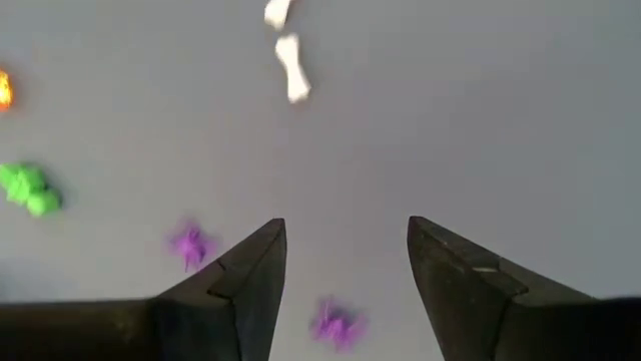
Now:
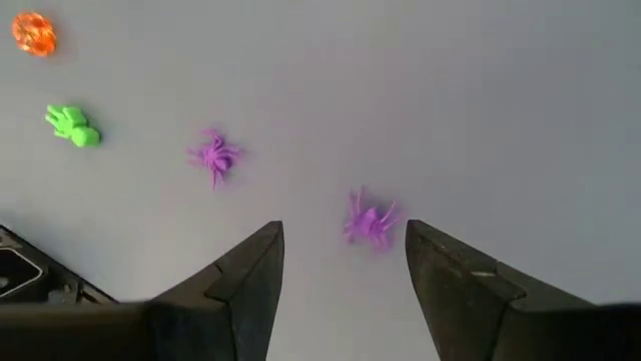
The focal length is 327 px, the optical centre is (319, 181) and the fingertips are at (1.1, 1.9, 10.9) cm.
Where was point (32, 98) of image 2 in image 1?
out of view
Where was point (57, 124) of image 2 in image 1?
[10, 189]
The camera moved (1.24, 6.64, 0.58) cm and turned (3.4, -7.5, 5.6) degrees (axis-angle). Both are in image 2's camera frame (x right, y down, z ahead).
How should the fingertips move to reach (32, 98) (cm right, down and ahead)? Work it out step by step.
In image 1: out of view, so can't triangulate
Depth ≈ 21.9 cm
Right of the camera ≈ -19.5 cm
Down from the camera ≈ -5.6 cm
From the fingertips = (right, down, depth) - fingertips = (-19.5, -5.6, 21.9) - (1.1, 1.9, 10.9) = (-20.6, -7.5, 11.0) cm
Between the fingers? no
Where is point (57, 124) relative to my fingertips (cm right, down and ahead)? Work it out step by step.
In image 1: (10, 189)
Lens distortion: small
With the camera's turn undone = (10, 189) rotated by (-3.4, 7.5, -5.6) degrees = (84, 232)
Shift in y = 232 - 124 = 108 px
Pixels from centre = 232 - 181 = 51 px
Depth = (focal length · move down - pixels from centre · move ahead) / shift = (327 · 6.64 - 51 · 0.58) / 108 = (2171.28 - 29.58) / 108 = 2141.7 / 108 = 19.8 cm
Right of the camera ≈ -16.1 cm
Down from the camera ≈ -3.5 cm
From the fingertips = (right, down, depth) - fingertips = (-16.1, -3.5, 19.8) - (1.1, 1.9, 10.9) = (-17.2, -5.4, 8.9) cm
Between the fingers? no
